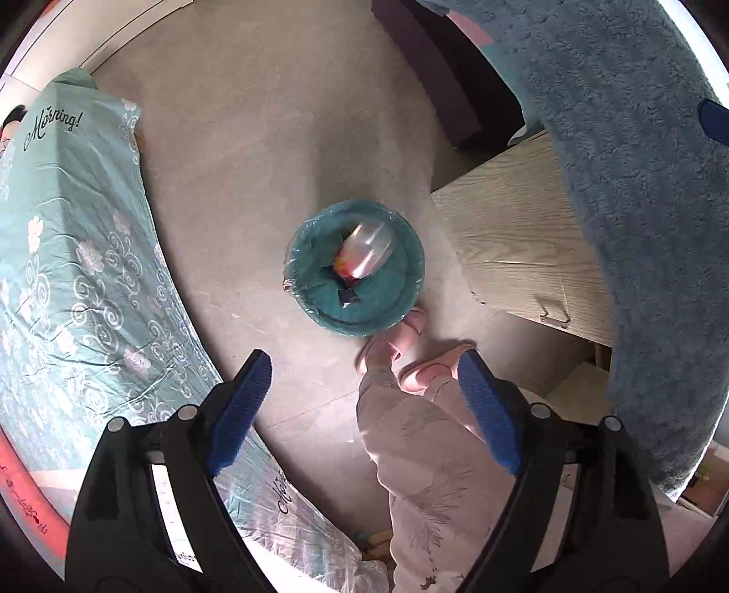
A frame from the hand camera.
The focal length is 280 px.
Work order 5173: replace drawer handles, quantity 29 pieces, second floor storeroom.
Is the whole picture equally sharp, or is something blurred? Mostly sharp, with the falling item blurred
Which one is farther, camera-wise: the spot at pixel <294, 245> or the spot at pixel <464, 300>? spot at pixel <464, 300>
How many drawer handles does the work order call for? The work order calls for 29 pieces.
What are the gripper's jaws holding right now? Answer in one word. Nothing
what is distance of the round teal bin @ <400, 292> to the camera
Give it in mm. 534
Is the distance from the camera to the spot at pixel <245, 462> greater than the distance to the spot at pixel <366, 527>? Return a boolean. false
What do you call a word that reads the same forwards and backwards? A word that reads the same in both directions is called a palindrome.
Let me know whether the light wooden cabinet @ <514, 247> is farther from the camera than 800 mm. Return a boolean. false
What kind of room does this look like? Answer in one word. Bedroom
